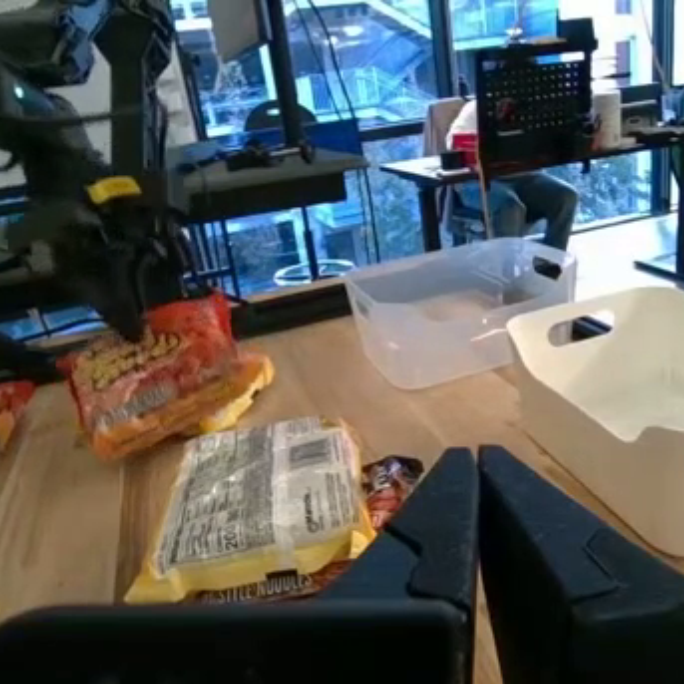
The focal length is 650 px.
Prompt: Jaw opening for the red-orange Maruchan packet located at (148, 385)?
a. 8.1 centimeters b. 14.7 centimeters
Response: a.

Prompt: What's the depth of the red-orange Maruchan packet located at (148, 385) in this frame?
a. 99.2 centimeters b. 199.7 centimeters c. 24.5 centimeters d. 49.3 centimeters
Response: d.

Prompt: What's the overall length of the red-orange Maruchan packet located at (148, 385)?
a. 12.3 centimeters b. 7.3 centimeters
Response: a.

